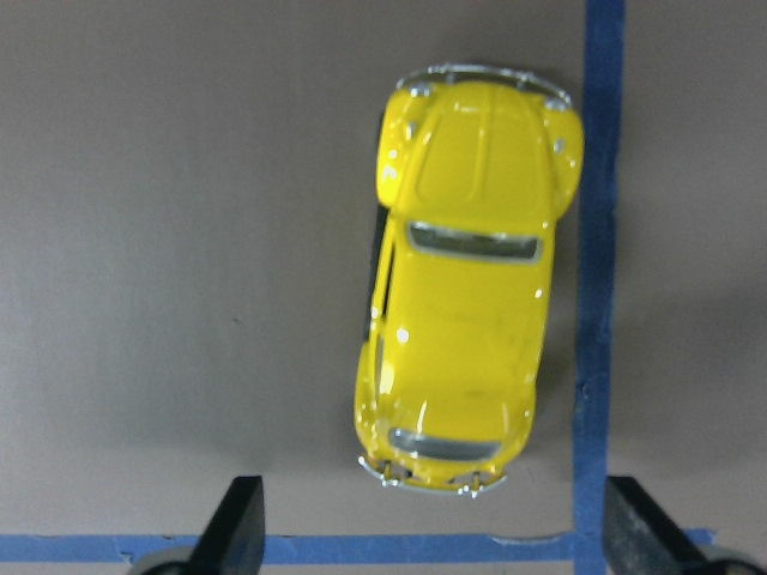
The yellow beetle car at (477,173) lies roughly 9.2 centimeters from the fingertips.
